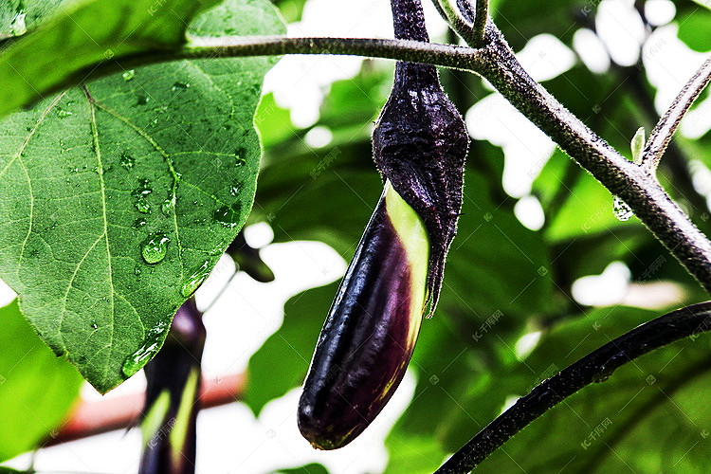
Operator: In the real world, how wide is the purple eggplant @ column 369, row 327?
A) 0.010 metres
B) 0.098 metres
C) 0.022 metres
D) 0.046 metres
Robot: C
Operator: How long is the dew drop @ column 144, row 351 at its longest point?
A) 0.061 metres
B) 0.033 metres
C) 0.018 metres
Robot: C
